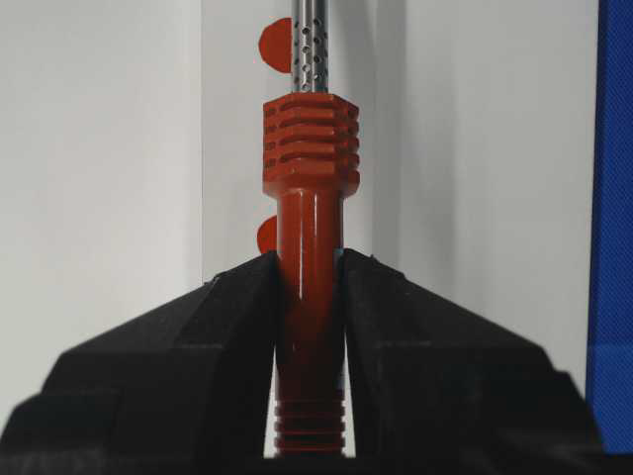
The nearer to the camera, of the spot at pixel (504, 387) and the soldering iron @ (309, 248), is the spot at pixel (504, 387).
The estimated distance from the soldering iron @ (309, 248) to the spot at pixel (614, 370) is 0.16 m.
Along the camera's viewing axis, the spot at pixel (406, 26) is 0.22 m out.
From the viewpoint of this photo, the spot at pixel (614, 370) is 0.25 m away.
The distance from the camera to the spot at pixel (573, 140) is 0.23 m.
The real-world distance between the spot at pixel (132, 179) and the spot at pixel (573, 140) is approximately 0.15 m.
